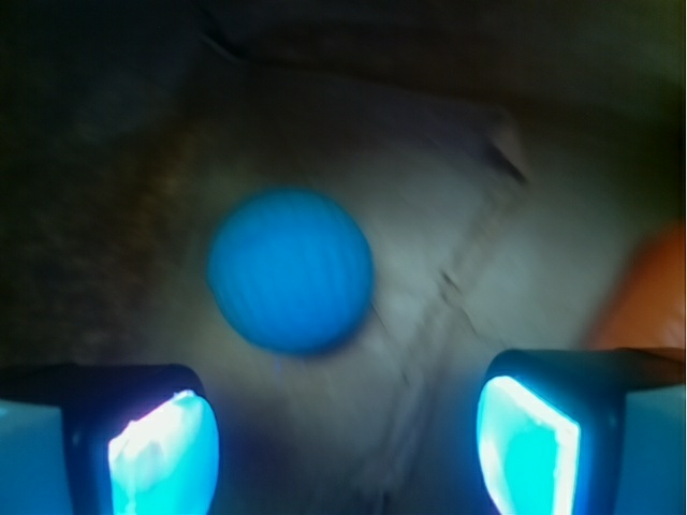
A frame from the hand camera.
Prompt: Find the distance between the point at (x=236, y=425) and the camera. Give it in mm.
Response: 111mm.

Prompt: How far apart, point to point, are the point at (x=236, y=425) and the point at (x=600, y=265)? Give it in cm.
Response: 11.8cm.

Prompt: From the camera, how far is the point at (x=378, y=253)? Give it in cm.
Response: 10.6cm.

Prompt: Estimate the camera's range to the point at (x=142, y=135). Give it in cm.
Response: 10.4cm.

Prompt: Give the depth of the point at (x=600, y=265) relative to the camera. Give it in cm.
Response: 9.3cm.

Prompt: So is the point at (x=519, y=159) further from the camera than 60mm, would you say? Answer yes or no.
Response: Yes.

